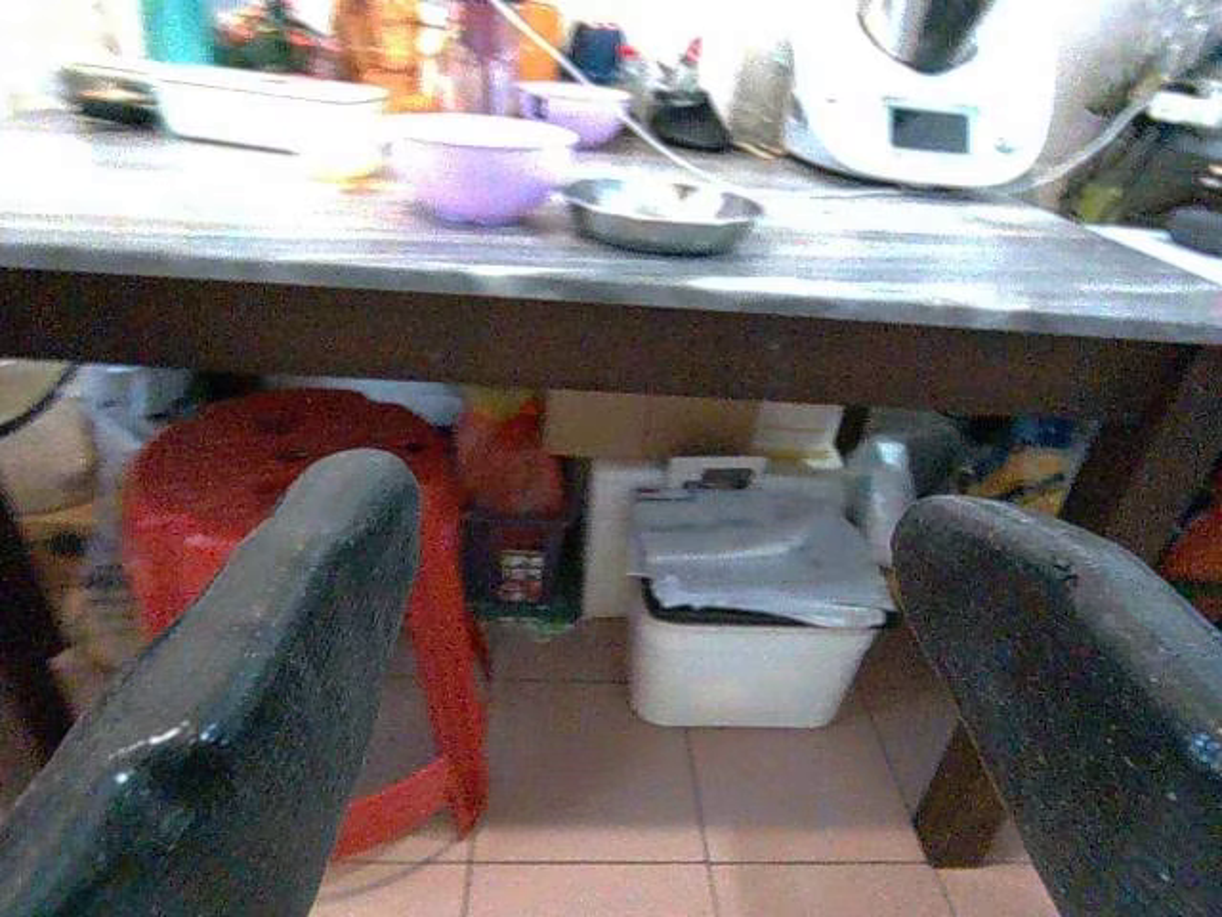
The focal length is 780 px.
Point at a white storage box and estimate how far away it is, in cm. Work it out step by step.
Pixel: (697, 673)
Endpoints: (630, 653), (846, 690)
Apparent size = √((846 − 630)² + (690 − 653)²) = 219 px
Actual size ≈ 30.2 cm
Distance from the camera = focal length × actual size / apparent size = 780 × 30.2 / 219 = 107.6 cm
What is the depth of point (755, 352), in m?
0.553
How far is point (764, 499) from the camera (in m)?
1.092
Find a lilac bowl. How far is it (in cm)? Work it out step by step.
Pixel: (482, 170)
Endpoints: (395, 161), (564, 178)
Apparent size = √((564 − 395)² + (178 − 161)²) = 170 px
Actual size ≈ 12.2 cm
Distance from the camera = focal length × actual size / apparent size = 780 × 12.2 / 170 = 56.0 cm
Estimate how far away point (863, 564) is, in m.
1.011
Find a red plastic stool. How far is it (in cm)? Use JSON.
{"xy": [172, 507], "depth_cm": 67.5}
